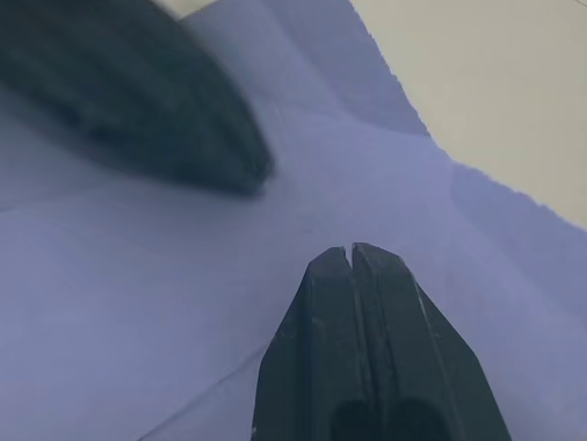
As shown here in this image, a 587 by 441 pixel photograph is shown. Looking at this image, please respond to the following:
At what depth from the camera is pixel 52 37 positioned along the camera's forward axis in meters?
0.089

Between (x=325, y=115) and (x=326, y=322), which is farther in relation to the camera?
(x=325, y=115)

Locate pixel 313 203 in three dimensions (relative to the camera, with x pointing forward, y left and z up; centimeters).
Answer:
(11.3, -0.5, 0.4)

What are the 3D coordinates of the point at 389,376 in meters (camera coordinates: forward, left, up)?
(0.061, -0.013, -0.021)

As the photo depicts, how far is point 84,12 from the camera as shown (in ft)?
0.297

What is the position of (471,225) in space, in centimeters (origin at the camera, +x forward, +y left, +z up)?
(10.9, -4.3, -0.1)

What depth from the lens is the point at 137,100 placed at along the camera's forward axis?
0.092 metres

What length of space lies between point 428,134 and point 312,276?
0.071 m

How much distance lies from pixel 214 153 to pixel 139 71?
0.87 inches

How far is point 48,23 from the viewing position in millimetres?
89

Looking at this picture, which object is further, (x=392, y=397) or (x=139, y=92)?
(x=139, y=92)

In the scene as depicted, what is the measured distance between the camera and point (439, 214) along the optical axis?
0.111m

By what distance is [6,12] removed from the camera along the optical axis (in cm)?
8.7

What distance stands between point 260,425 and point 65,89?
0.238 ft

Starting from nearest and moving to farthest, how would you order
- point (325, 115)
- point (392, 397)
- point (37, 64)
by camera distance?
1. point (392, 397)
2. point (37, 64)
3. point (325, 115)

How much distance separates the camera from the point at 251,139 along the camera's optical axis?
0.104 m

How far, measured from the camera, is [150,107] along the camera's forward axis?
9.2 cm

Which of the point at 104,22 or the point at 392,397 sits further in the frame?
the point at 104,22

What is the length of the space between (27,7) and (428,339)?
9.5cm

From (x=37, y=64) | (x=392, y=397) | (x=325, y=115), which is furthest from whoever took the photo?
(x=325, y=115)

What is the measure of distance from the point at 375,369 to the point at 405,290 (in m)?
0.014

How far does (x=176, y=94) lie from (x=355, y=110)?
0.176 feet

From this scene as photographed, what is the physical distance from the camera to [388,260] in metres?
0.078
